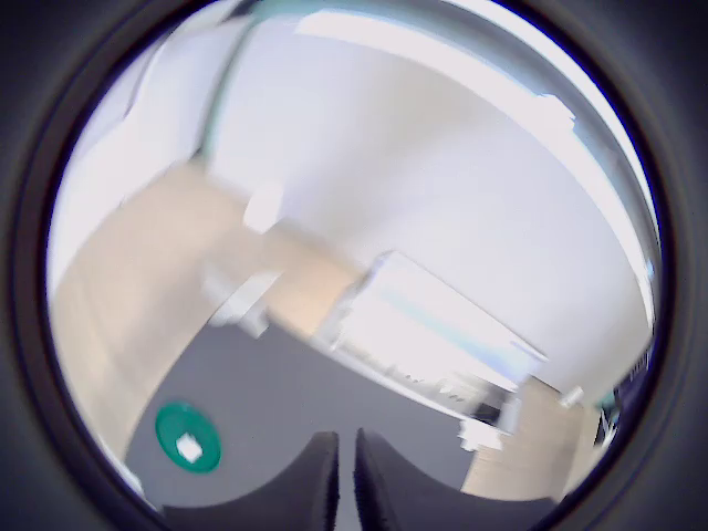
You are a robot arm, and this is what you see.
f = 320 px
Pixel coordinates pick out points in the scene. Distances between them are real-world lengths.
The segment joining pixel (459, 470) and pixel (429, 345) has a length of 0.214 metres.
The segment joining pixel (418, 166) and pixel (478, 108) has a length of 0.106 metres.
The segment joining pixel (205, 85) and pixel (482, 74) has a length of 0.506 metres.
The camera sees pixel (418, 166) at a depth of 0.318 metres.
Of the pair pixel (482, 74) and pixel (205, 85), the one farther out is pixel (205, 85).
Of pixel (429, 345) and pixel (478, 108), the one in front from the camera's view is pixel (478, 108).
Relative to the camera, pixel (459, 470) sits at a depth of 0.298 metres.
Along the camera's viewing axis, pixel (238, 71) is 0.311 metres out.
